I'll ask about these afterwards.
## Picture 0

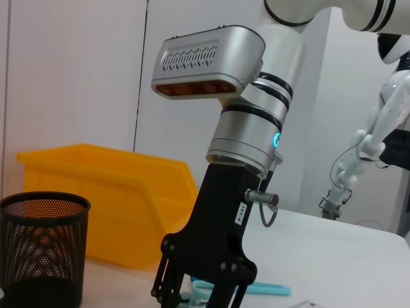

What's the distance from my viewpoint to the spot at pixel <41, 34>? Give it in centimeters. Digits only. 59.1
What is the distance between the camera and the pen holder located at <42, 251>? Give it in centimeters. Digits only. 34.8
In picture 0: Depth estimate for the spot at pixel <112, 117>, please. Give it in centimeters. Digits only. 82.9
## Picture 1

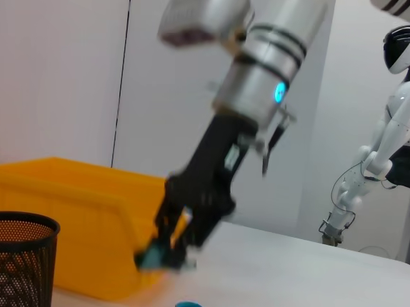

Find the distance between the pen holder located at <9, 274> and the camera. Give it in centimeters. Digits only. 33.2
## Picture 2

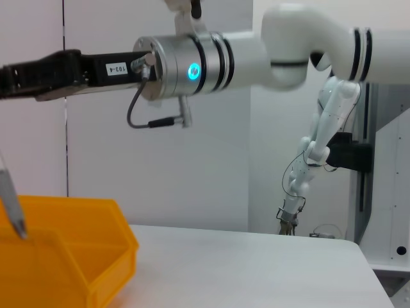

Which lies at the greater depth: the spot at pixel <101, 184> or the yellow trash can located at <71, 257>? spot at pixel <101, 184>
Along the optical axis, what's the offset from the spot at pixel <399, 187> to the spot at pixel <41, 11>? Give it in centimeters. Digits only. -108.2
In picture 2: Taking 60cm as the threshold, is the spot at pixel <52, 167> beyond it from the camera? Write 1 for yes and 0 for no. 1
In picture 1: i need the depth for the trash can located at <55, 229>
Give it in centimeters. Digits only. 37.7
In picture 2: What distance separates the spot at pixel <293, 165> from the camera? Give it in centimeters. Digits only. 200.9
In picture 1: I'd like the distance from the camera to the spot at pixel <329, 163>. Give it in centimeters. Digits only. 235.4
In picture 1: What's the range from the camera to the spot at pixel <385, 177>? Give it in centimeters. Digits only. 203.4
